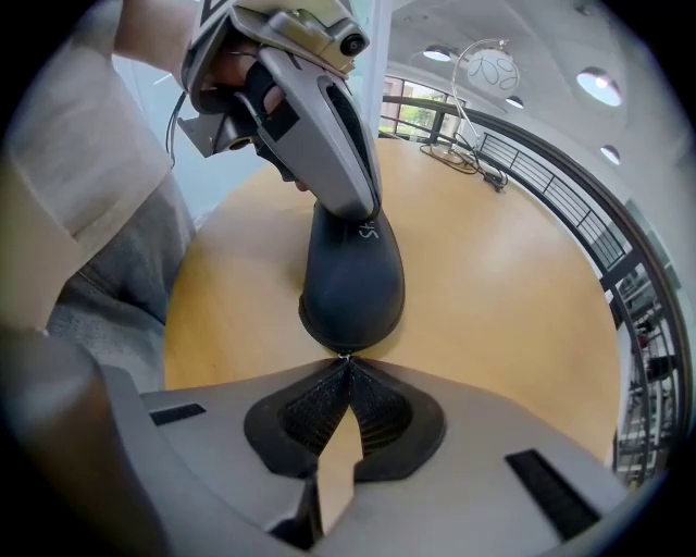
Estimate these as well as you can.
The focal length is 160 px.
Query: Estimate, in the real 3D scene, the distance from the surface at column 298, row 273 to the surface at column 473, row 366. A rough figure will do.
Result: 0.18 m
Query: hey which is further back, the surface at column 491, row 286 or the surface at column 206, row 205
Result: The surface at column 206, row 205
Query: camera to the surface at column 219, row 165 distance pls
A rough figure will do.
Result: 1.30 m
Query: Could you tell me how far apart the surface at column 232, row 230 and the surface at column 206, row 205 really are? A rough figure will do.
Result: 2.24 m
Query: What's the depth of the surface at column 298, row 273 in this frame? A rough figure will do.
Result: 0.15 m
